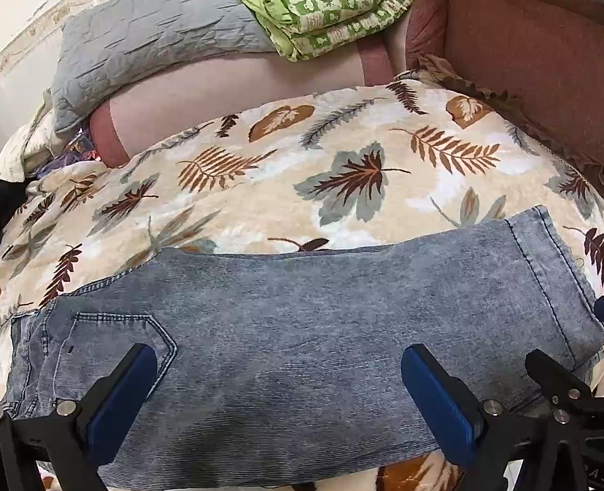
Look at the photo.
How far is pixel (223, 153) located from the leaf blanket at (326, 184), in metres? Roughly 0.221 m
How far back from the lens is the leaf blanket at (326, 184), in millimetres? Roughly 368 mm
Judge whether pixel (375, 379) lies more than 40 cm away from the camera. No
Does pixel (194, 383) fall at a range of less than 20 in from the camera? Yes
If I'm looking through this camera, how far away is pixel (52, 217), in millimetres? Roughly 460 mm
